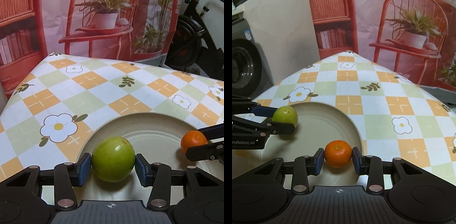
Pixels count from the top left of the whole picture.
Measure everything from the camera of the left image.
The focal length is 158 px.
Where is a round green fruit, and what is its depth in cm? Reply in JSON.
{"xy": [113, 162], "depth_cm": 13.9}
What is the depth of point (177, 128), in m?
0.22
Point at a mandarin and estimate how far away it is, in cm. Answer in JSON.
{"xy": [193, 141], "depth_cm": 17.5}
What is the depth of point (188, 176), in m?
0.08
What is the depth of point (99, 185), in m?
0.16
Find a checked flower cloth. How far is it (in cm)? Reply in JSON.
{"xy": [94, 95], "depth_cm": 28.4}
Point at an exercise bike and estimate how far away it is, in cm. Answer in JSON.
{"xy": [214, 58], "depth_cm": 99.8}
